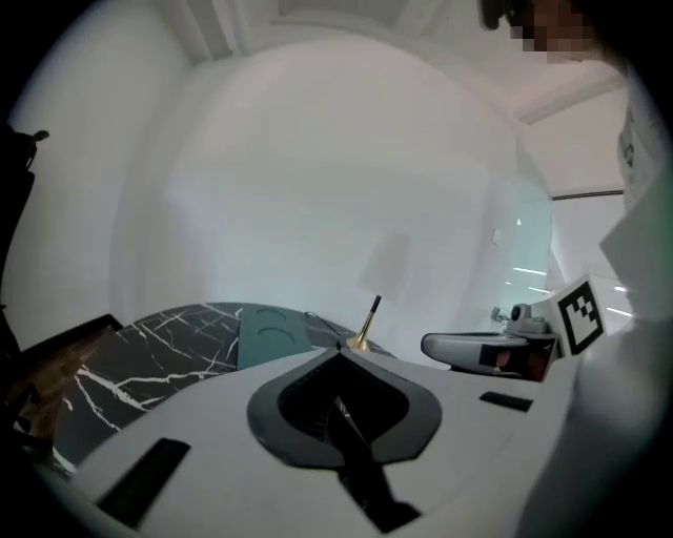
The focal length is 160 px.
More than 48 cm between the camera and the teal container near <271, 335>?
No
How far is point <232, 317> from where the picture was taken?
Point <232, 317> appears at a camera distance of 41 cm.
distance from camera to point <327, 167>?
From where the picture was taken, point <327, 167> is about 58 cm away.
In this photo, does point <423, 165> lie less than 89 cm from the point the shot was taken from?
Yes
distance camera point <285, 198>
The range from the camera to point <285, 198> is 58 cm.
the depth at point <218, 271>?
The distance from the camera to point <218, 271> is 59 cm.
